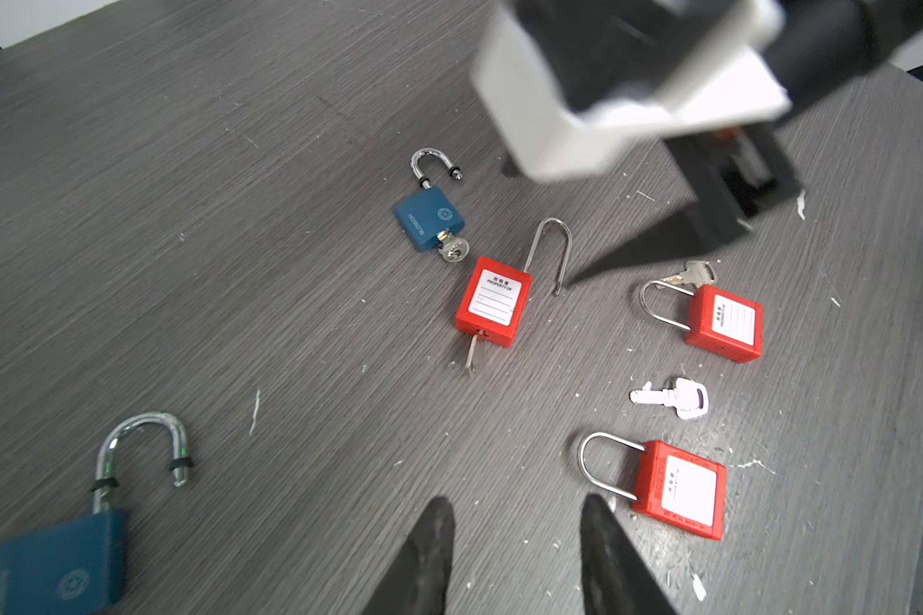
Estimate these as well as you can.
(1) Given the location of the red padlock at 678,493, what camera-frame translation (left/right, up/down, forward/back) would bring the shackle at 152,419 to it? Measure in mm.
Solution: Right: 288 mm, down: 43 mm, forward: 13 mm.
(2) Against the blue padlock at 56,579, is the key at 685,397 farther from or nearer to the camera? Reply farther or closer.
Solution: Farther.
(3) When the key at 685,397 is moved to the shackle at 152,419, does it go right or left in the photo?
Solution: Left.
(4) If the robot picked up the red padlock at 678,493, would it need to carry it left or right to reach the blue padlock at 56,579?
Solution: Left.
(5) From what you can see on screen, is the shackle at 152,419 up or down from the blue padlock at 56,579?
Solution: Up.
